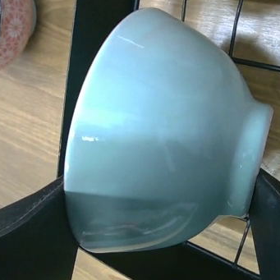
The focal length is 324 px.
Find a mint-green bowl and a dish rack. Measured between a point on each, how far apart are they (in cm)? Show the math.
Mint-green bowl: at (161, 130), depth ≈ 10.9 cm
Dish rack: at (99, 6), depth ≈ 17.7 cm
Offset across the image ≈ 7.8 cm
Depth offset = 17.7 − 10.9 = 6.8 cm
Total distance = √(offset across the image² + depth offset²) = √(7.8² + 6.8²) = 10.3 cm
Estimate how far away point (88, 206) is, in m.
0.111
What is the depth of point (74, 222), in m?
0.115
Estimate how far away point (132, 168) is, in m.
0.108
